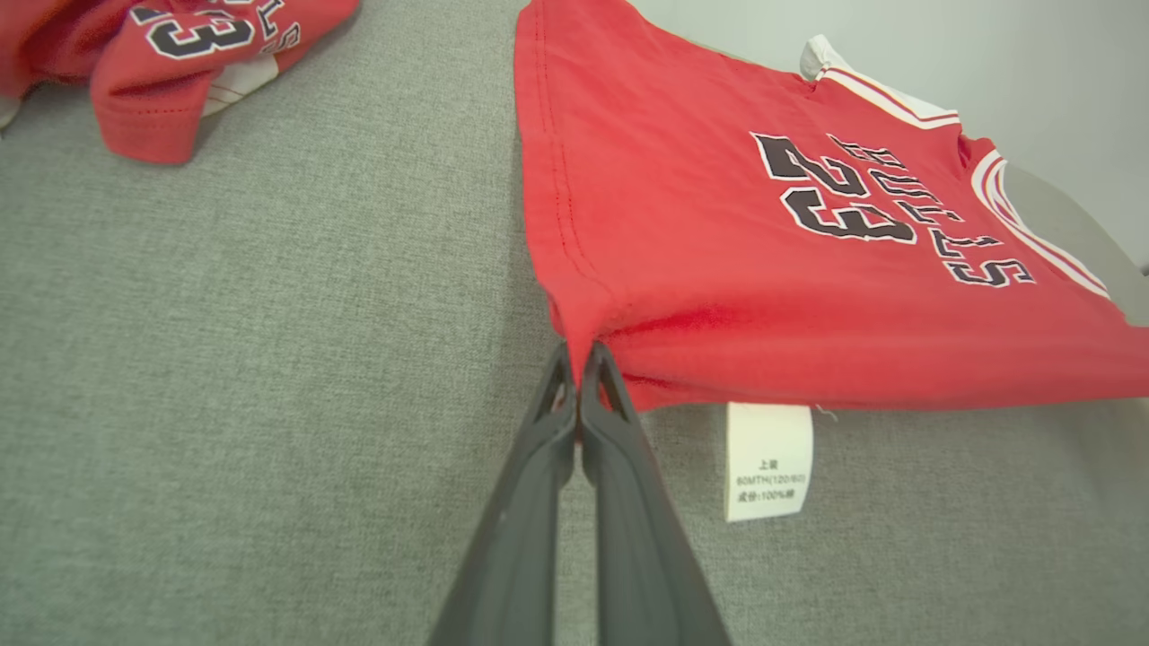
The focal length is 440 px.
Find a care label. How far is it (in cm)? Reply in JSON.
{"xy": [769, 461], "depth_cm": 11.8}
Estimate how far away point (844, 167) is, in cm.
26.9
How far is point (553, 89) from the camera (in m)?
0.221
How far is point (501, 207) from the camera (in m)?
0.176
